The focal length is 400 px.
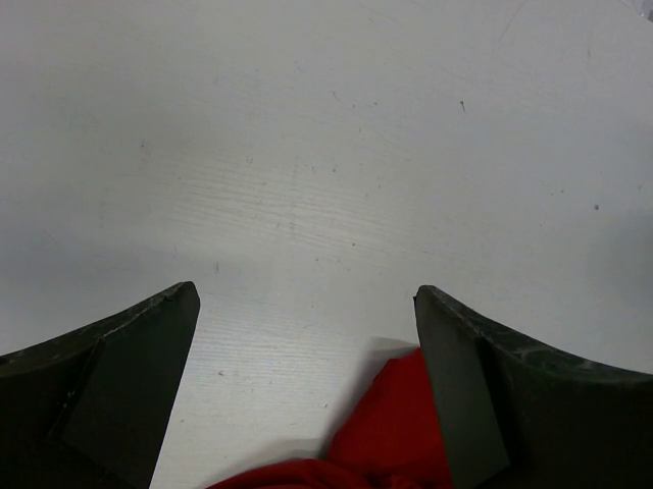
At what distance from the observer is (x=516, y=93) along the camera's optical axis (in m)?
0.382

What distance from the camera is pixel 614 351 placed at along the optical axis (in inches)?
18.14

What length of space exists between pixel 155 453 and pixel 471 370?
3.64 inches

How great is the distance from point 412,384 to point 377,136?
0.692 feet

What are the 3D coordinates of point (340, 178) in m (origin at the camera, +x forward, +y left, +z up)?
(0.325, -0.017, 0.056)

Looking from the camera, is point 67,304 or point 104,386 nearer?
point 104,386

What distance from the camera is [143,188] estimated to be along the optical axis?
0.903 ft

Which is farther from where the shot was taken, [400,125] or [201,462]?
[400,125]

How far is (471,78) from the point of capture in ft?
1.190

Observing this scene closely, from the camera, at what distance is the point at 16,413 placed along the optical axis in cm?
6.3

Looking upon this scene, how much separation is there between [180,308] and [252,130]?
19.6 cm

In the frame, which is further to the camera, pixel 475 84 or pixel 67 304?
pixel 475 84

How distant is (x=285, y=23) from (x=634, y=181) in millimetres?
423

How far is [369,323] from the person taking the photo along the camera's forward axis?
34.5cm

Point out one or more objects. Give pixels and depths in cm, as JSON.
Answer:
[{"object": "red t-shirt", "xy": [392, 429], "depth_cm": 33.0}]

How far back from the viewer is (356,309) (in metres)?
0.340

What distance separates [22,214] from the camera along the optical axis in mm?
252

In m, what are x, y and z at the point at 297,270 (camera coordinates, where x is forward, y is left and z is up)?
(0.319, 0.017, -0.018)
